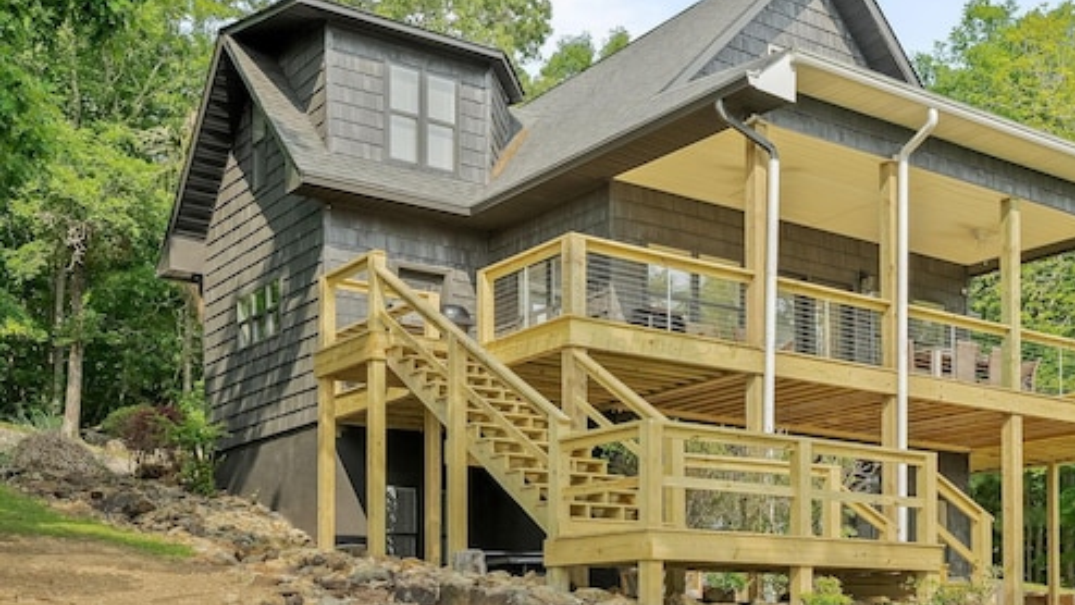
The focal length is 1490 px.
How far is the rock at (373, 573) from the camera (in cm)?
1296.9
